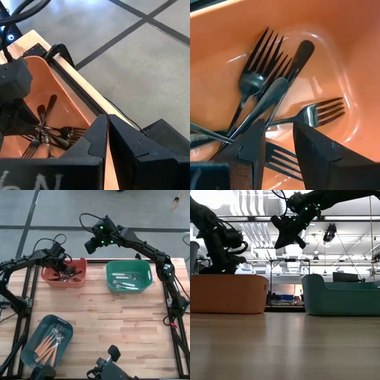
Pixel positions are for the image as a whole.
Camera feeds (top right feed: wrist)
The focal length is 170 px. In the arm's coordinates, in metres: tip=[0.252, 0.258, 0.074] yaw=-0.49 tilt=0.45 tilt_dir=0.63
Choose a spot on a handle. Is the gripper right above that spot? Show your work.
Handle: at (276, 87)
Spot straight below the gripper: (259, 118)
Error right in the image ≈ 0.017 m
Error up in the image ≈ 0.033 m
Image right, in the arm's axes = (cos(yaw), sin(yaw)) = (cos(-0.49), sin(-0.49)) = (0.882, -0.471)
Image up, in the arm's axes = (-sin(yaw), cos(yaw)) = (0.471, 0.882)
Move = error right × image right + error up × image up = 0.017 × (0.882, -0.471) + 0.033 × (0.471, 0.882) = (0.031, 0.021) m
New position = tip + move = (0.252, 0.258) + (0.031, 0.021) = (0.283, 0.279) m
Length of the move = √(0.031² + 0.021²) = 0.037 m
Lined up (within 0.02 m)? 0.037 ≥ 0.02, so no
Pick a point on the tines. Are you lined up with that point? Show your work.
Tines: at (278, 158)
Spot straight below the gripper: (259, 118)
Error right in the image ≈ 0.018 m
Error up in the image ≈ -0.040 m
Image right, in the arm's axes = (cos(yaw), sin(yaw)) = (cos(-0.49), sin(-0.49)) = (0.882, -0.471)
Image up, in the arm's axes = (-sin(yaw), cos(yaw)) = (0.471, 0.882)
Move = error right × image right + error up × image up = 0.018 × (0.882, -0.471) + (-0.040) × (0.471, 0.882) = (-0.003, -0.044) m
New position = tip + move = (0.252, 0.258) + (-0.003, -0.044) = (0.249, 0.214) m
Length of the move = √((-0.003)² + (-0.044)²) = 0.044 m
Lined up (within 0.02 m)? 0.044 ≥ 0.02, so no
